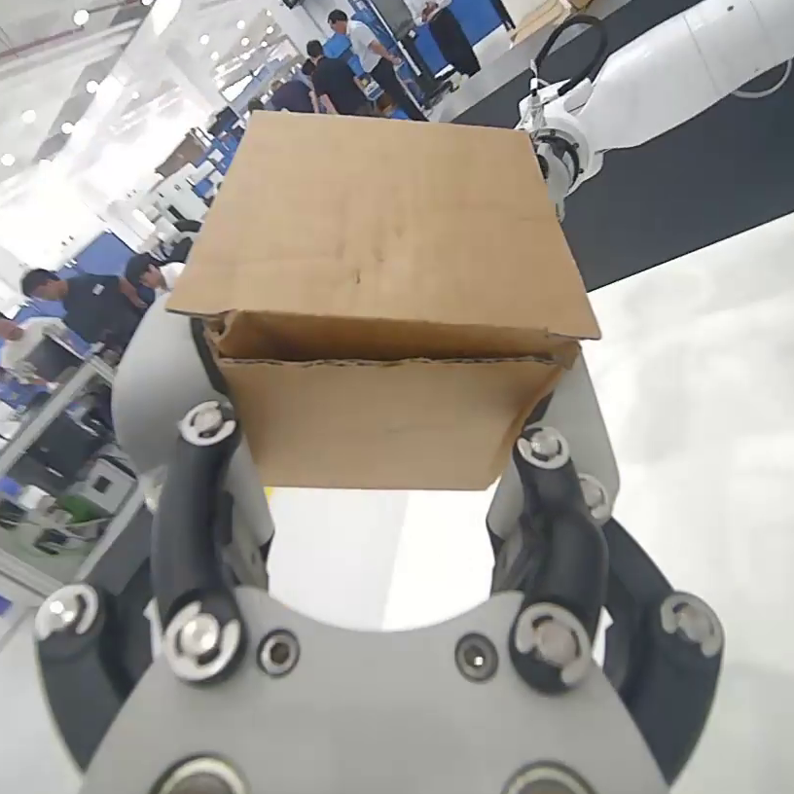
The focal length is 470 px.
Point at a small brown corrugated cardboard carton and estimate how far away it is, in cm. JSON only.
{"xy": [385, 286], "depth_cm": 9.1}
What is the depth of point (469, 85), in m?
1.296
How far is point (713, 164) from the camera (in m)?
1.047
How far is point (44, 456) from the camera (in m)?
3.034
